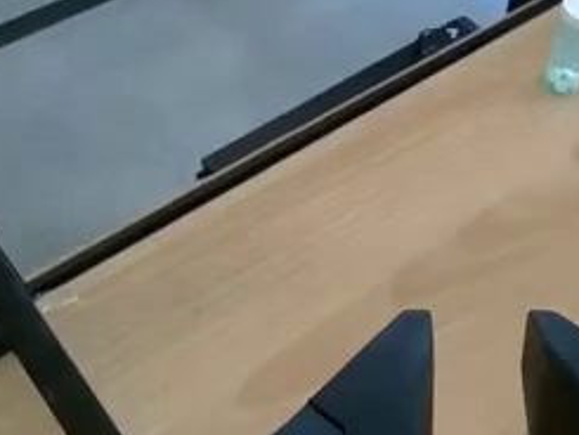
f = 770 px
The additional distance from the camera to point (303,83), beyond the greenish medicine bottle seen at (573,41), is 1.335 m.
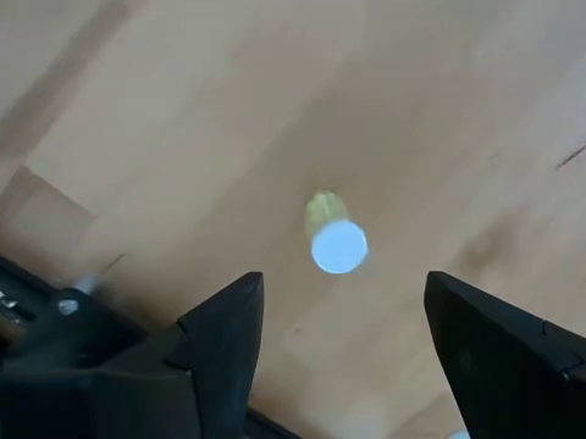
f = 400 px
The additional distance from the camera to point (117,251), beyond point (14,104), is 0.036 m.
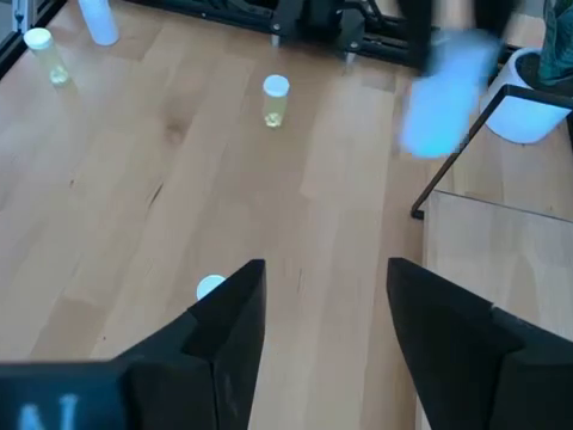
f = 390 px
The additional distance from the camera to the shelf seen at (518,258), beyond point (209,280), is 0.047 m.
